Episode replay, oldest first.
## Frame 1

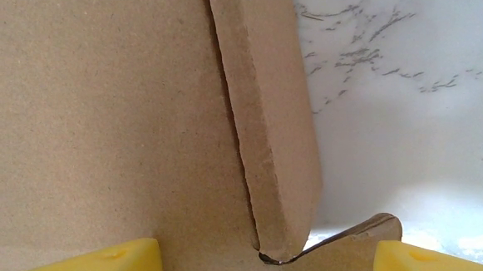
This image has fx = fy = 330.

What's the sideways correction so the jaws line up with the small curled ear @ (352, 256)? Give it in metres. Something like 0.026m to the right.
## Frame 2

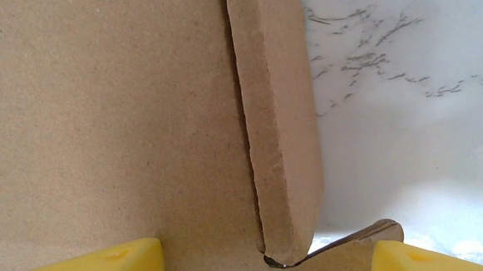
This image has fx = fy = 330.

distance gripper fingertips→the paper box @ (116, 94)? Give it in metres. Something like 0.065m.
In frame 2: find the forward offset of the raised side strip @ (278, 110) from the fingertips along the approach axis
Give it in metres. 0.010m in the pointing direction.
